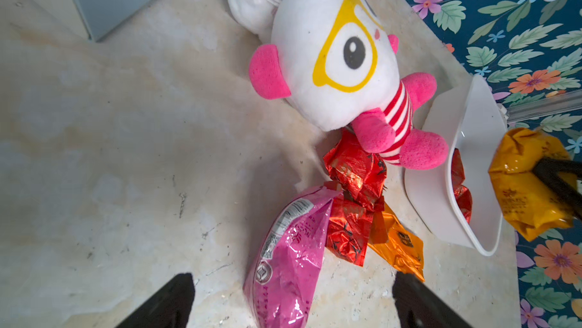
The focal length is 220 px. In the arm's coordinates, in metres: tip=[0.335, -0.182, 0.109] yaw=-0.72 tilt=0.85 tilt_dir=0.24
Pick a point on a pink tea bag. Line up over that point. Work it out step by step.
Pink tea bag: pixel (286, 235)
Where the gripper would land: (233, 249)
Offset right in the image ≈ 0.026 m
Offset up in the image ≈ 0.012 m
Image right, in the arm's axes = (cos(yaw), sin(yaw)) = (cos(-0.72), sin(-0.72)) = (0.752, -0.659)
Image up, in the arm's axes = (-sin(yaw), cos(yaw)) = (0.659, 0.752)
Move = offset right × image right + offset up × image up = 0.026 × (0.752, -0.659) + 0.012 × (0.659, 0.752) = (0.027, -0.008) m
Goal = tip + move = (0.335, -0.182) + (0.027, -0.008) = (0.362, -0.190) m
Distance to move = √(0.027² + (-0.008)²) = 0.028 m
Lined up already (within 0.02 m)? 0.028 ≥ 0.02, so no
